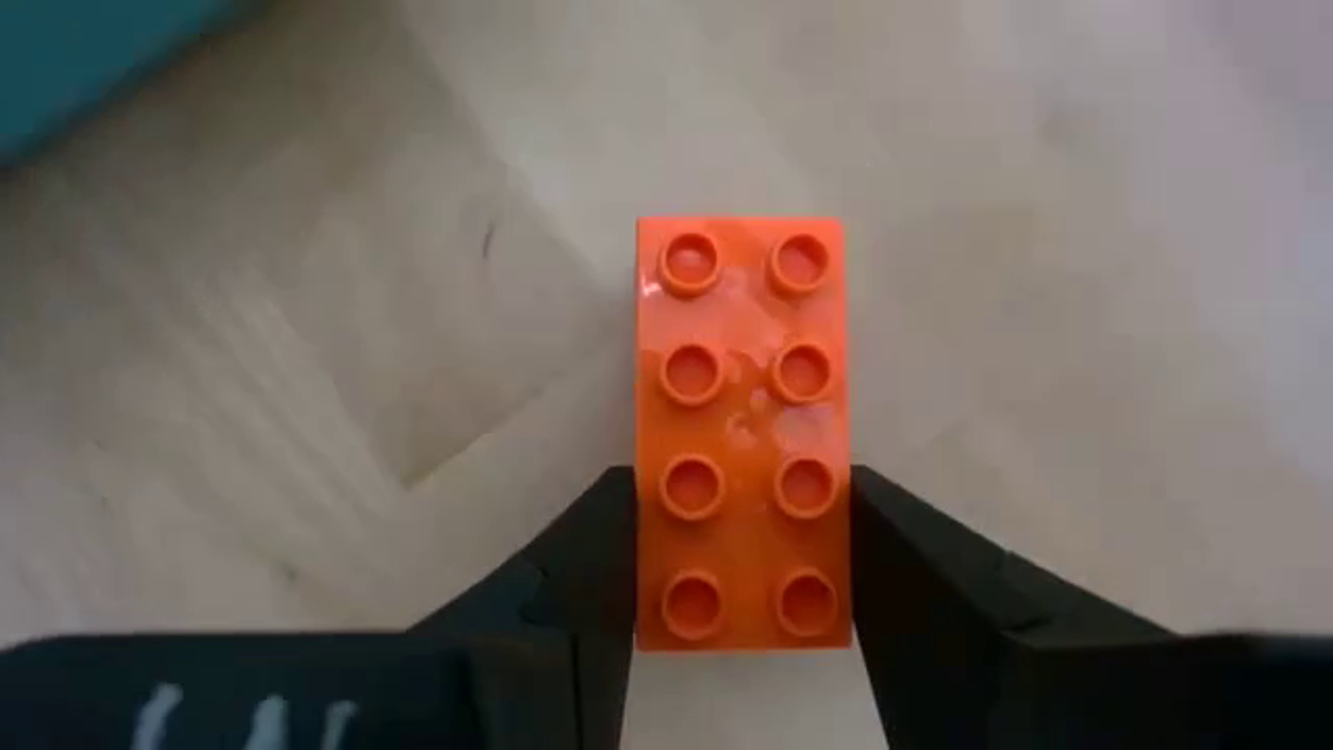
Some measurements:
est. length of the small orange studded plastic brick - 6 cm.
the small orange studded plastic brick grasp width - 3 cm.
